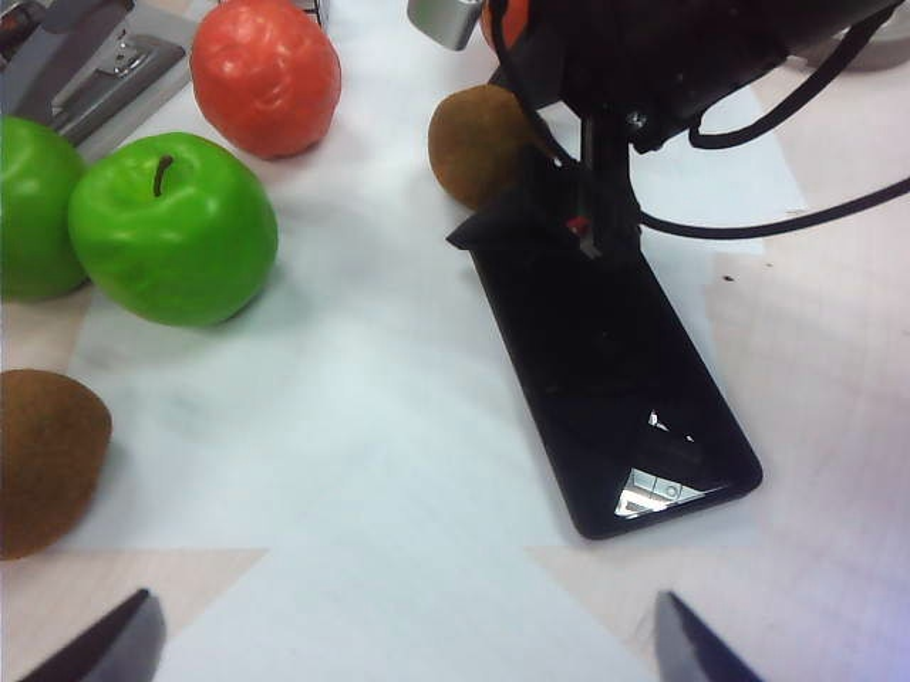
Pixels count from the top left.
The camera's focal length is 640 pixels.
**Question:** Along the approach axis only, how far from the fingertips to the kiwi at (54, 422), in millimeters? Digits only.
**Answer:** 125

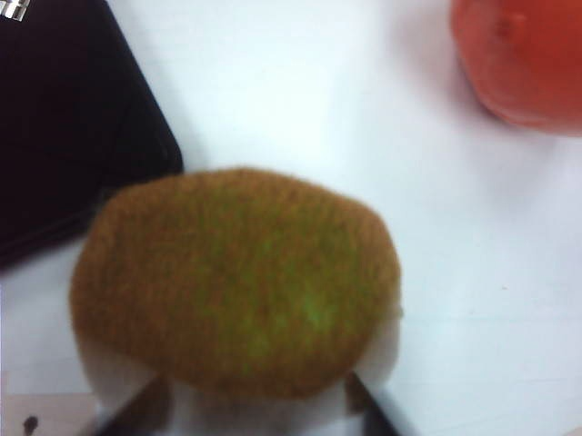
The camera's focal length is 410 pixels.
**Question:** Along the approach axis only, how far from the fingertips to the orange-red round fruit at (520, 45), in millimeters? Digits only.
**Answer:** 47

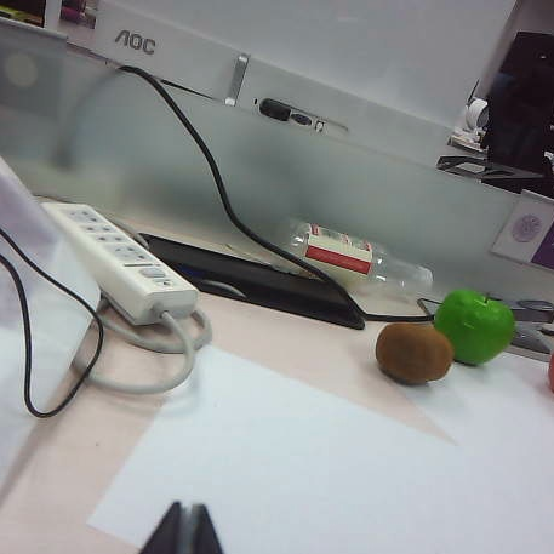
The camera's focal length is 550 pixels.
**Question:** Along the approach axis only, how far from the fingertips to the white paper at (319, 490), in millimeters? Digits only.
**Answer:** 188

